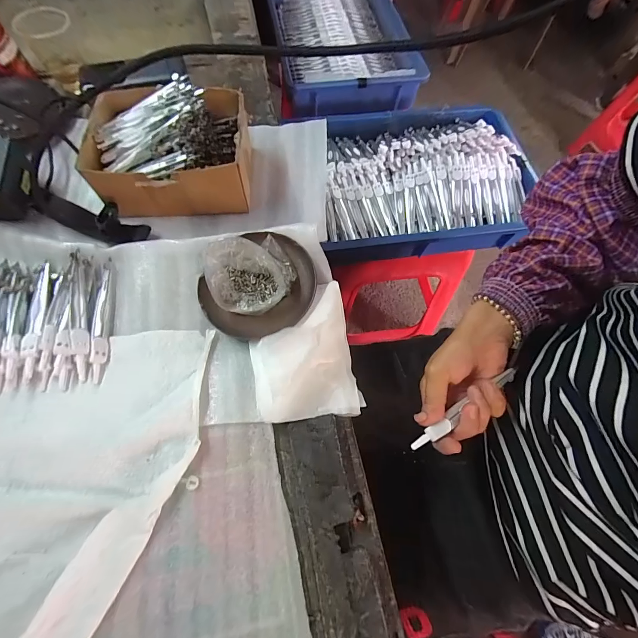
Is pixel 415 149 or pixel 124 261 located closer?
pixel 124 261

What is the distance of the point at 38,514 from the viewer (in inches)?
10.03

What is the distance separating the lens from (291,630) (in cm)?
23.3

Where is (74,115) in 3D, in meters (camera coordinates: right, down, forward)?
(-0.318, -0.265, 0.426)

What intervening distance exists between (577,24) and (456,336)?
2.02m

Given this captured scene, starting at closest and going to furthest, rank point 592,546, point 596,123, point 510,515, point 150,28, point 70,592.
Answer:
1. point 70,592
2. point 592,546
3. point 510,515
4. point 150,28
5. point 596,123

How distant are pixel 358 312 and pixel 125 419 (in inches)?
31.10

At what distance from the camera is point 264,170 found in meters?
0.43

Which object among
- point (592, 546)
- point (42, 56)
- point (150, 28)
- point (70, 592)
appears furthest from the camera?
point (150, 28)

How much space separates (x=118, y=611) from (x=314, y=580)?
5.57 inches

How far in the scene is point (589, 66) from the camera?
165.5 centimetres

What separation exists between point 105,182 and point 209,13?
0.42 metres

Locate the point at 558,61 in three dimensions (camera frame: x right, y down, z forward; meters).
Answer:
(1.164, -1.252, 1.590)

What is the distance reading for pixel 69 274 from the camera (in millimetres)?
322

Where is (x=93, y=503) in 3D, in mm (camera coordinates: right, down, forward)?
(-177, 145, 257)

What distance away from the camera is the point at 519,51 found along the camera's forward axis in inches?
58.48

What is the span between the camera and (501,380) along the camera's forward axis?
0.32 metres

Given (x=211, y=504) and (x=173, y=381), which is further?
(x=173, y=381)

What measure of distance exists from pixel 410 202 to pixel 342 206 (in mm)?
113

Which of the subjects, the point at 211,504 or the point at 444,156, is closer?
the point at 211,504

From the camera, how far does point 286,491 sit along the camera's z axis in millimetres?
276

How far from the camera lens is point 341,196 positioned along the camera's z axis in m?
0.53

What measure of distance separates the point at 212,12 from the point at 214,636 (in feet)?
2.62
